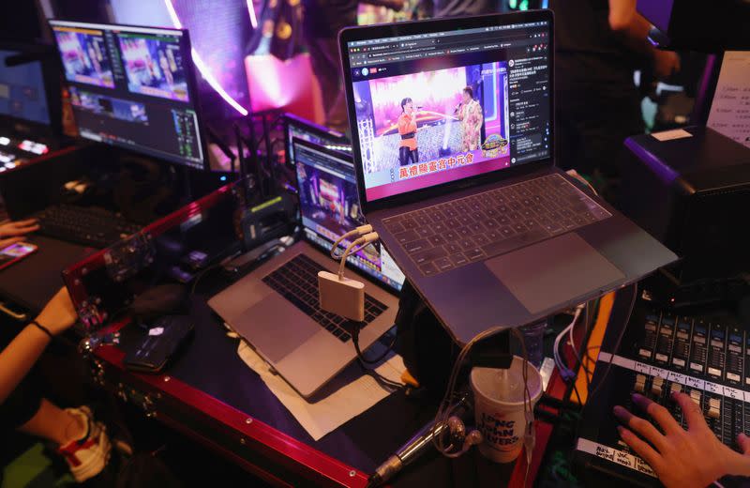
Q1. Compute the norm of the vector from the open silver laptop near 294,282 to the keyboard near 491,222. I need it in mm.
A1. 358 mm

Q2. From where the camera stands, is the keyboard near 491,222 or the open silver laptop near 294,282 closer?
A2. the keyboard

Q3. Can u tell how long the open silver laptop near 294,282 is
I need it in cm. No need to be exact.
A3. 36 cm

